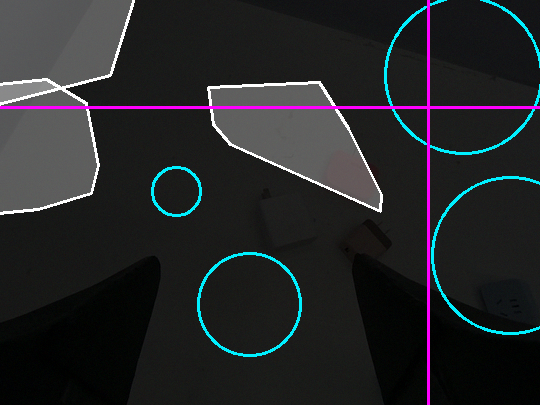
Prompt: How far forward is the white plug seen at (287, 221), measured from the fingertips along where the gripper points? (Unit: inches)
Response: 5.6 inches

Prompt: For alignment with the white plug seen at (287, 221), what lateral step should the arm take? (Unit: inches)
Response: right: 0.9 inches

